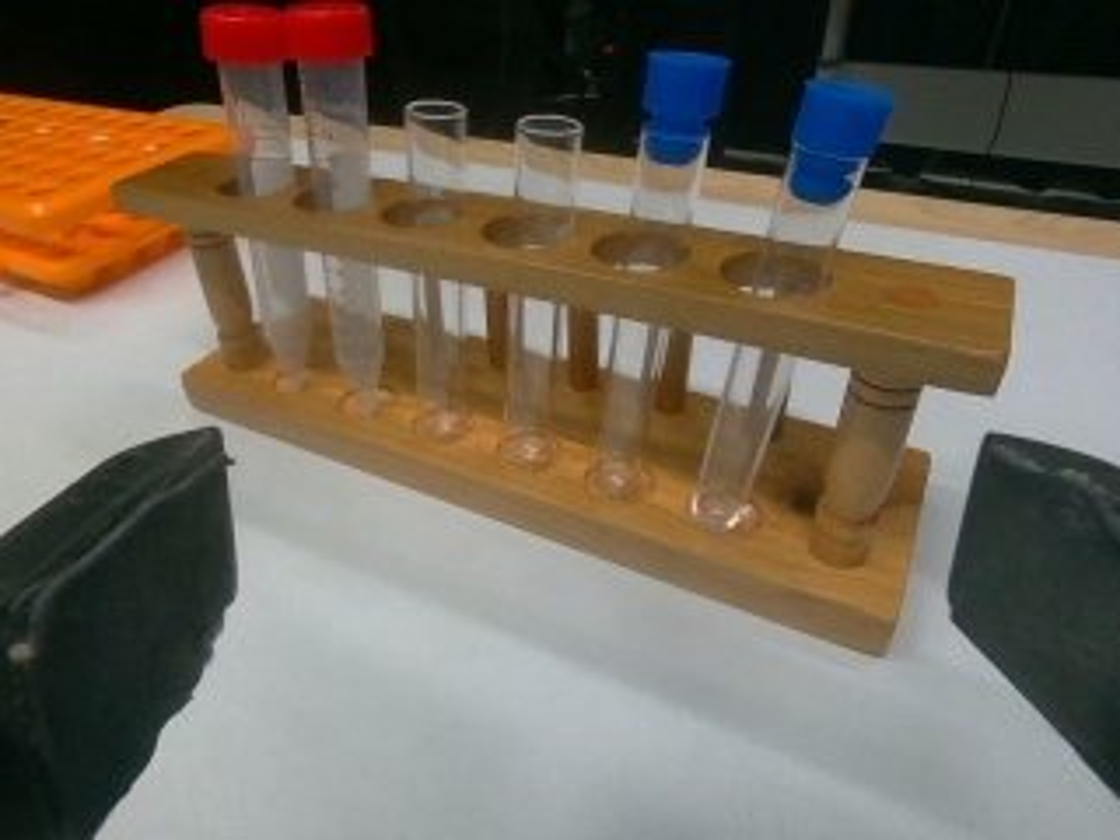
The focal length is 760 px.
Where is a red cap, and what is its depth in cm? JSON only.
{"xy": [330, 36], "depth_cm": 18.1}
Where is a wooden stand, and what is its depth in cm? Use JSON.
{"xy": [908, 323], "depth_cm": 14.2}
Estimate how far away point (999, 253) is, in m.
0.34
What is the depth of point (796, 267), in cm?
15.6
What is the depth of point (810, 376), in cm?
27.9
